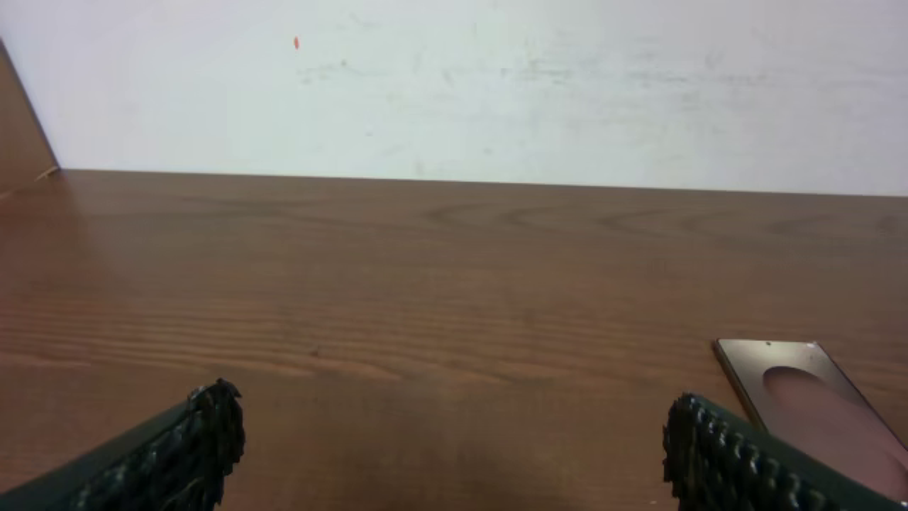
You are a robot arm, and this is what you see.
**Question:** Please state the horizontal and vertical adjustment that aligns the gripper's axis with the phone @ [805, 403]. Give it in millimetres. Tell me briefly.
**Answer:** It's 233 mm to the right and 150 mm down.

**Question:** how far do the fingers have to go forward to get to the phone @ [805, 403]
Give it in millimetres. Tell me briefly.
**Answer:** I'd say 160 mm.

